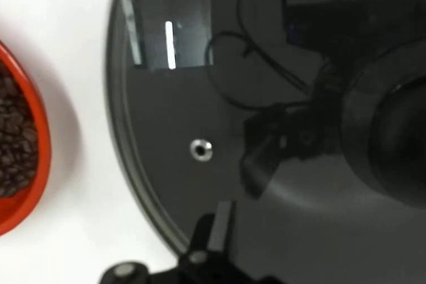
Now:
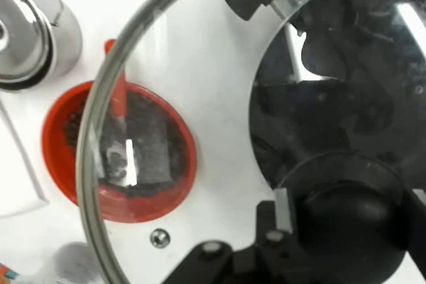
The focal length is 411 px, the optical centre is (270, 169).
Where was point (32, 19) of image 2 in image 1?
out of view
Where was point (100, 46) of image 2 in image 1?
out of view
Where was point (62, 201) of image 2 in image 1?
out of view
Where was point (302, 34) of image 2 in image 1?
out of view
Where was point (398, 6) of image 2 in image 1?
out of view
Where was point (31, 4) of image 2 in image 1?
out of view
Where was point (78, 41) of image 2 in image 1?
out of view
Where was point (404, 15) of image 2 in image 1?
out of view
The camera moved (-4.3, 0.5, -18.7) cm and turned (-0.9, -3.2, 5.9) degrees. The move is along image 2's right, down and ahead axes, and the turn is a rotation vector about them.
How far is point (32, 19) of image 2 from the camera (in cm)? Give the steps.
Same point in image 1: out of view, so can't triangulate
Depth by eye ~ 36.5 cm
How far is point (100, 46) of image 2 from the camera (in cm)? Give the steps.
Same point in image 1: out of view, so can't triangulate
Depth by eye ~ 43.7 cm
